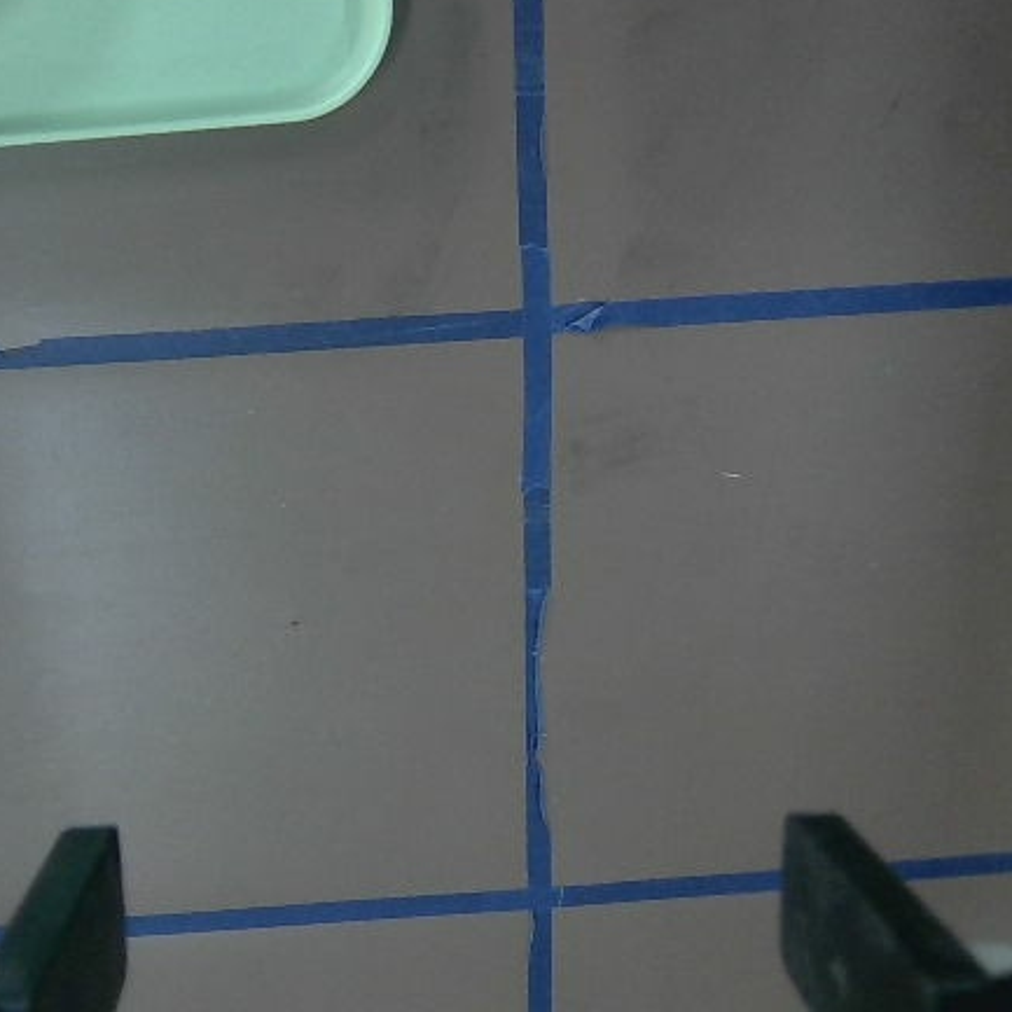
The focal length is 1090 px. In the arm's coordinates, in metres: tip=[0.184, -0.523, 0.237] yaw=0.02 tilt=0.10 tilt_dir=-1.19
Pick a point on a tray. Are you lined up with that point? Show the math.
Tray: at (113, 12)
Going straight down, the gripper lands at: (378, 482)
Error right in the image ~ -0.082 m
Error up in the image ~ 0.160 m
Image right, in the arm's axes = (cos(yaw), sin(yaw)) = (cos(0.02), sin(0.02)) = (1.000, 0.020)
Image up, in the arm's axes = (-sin(yaw), cos(yaw)) = (-0.020, 1.000)
Move = error right * image right + error up * image up = -0.082 * (1.000, 0.020) + 0.160 * (-0.020, 1.000) = (-0.085, 0.158) m
Goal = tip + move = (0.184, -0.523) + (-0.085, 0.158) = (0.099, -0.365) m
Distance to move = sqrt((-0.085)**2 + 0.158**2) = 0.179 m
Lined up (within 0.02 m)? 0.179 >= 0.02, so no
